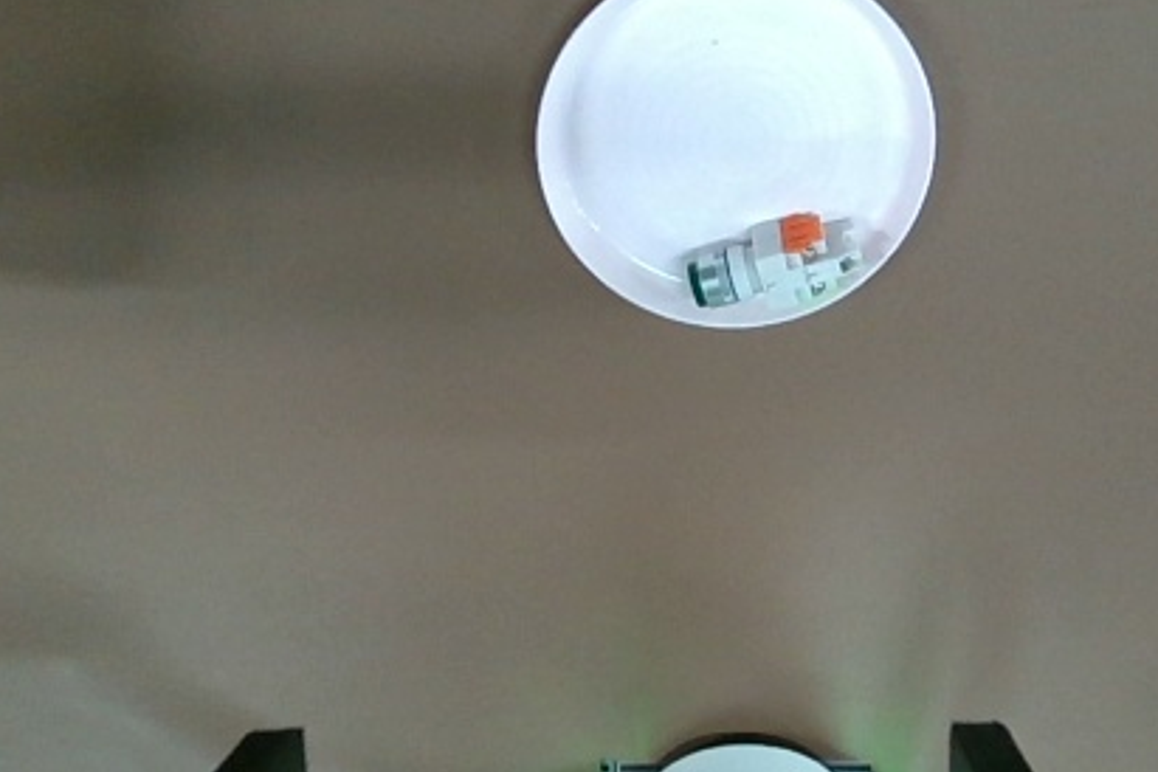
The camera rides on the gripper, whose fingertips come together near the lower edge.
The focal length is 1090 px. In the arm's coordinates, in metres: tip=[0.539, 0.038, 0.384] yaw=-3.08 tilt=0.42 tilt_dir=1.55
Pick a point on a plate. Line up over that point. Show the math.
Plate: pixel (739, 88)
Spot straight below the gripper: (695, 44)
Gap right in the picture: about 0.020 m
Gap up in the picture: about -0.021 m
Picture right, in the arm's axes = (cos(yaw), sin(yaw)) = (cos(-3.08), sin(-3.08)) = (-0.998, -0.062)
Picture up, in the arm's axes = (-sin(yaw), cos(yaw)) = (0.062, -0.998)
Move = gap right * picture right + gap up * picture up = 0.020 * (-0.998, -0.062) + (-0.021) * (0.062, -0.998) = (-0.021, 0.020) m
Target = tip + move = (0.539, 0.038) + (-0.021, 0.020) = (0.518, 0.058) m
Distance to move = sqrt((-0.021)^2 + 0.020^2) = 0.029 m
Already lined up (within 0.02 m)? 0.029 >= 0.02, so no
